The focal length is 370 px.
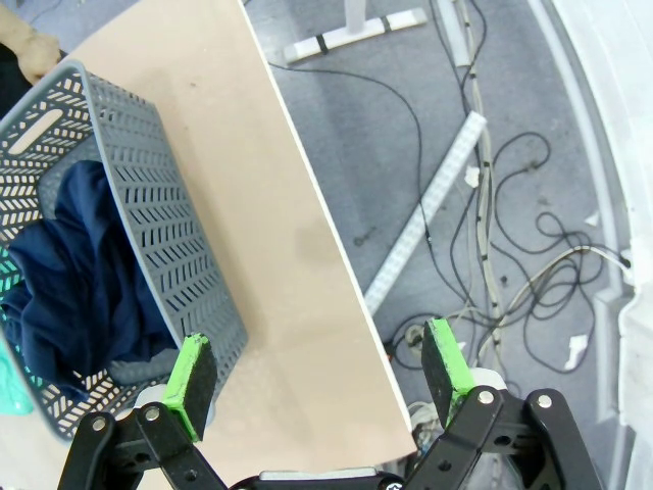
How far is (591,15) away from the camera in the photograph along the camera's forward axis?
2.619ft

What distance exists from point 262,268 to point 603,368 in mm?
1603

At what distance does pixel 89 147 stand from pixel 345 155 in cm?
93.5

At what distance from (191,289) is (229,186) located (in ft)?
0.362

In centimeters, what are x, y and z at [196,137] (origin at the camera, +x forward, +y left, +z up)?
(33.2, 12.5, 11.4)

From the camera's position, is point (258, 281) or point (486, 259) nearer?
point (258, 281)

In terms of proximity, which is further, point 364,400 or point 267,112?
point 364,400

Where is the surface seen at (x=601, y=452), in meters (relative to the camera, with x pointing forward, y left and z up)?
(1.309, -1.389, -0.994)

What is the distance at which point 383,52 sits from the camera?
1.119m

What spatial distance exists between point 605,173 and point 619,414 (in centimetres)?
107.0

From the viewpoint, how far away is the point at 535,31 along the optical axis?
1041 mm

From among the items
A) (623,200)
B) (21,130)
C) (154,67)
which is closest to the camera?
(21,130)

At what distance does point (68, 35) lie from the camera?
114.7 centimetres

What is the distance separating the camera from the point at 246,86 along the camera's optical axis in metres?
0.320

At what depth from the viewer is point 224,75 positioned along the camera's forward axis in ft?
1.048

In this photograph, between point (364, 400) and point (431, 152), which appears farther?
point (431, 152)

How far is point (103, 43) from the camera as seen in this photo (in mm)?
320

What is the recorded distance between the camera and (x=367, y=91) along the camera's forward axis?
114.9 cm

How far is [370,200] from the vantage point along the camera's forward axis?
121.3 cm

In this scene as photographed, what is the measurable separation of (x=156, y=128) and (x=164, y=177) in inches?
2.28

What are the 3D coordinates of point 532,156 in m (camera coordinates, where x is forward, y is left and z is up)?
(1.132, -0.718, 0.345)

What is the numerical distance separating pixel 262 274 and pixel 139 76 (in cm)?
24.7

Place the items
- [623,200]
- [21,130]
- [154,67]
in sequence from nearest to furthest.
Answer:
[21,130]
[154,67]
[623,200]
